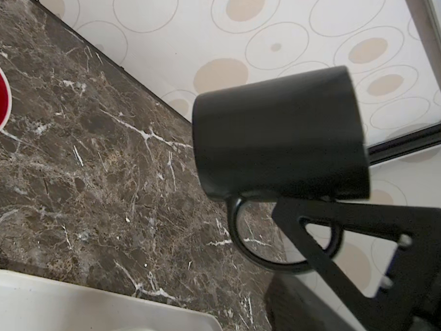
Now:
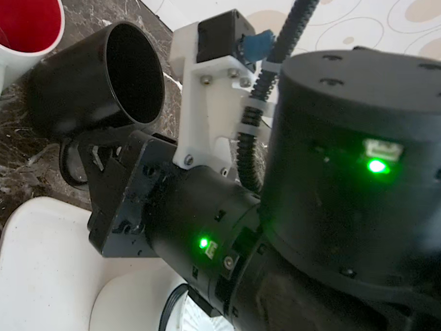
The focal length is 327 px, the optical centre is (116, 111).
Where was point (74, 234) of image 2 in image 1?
[30, 303]
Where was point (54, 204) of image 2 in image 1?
[9, 275]
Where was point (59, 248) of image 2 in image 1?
[13, 319]
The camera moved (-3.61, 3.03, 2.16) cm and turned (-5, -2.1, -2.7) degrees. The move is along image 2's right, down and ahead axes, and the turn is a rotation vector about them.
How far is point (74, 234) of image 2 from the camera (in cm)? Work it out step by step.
Match in image 1: (30, 303)
Lens distortion: small, but non-square pixels can throw off triangulation
Depth ≈ 28.6 cm
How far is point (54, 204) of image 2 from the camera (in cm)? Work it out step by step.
Match in image 1: (9, 275)
Lens distortion: small, but non-square pixels can throw off triangulation
Depth ≈ 27.0 cm
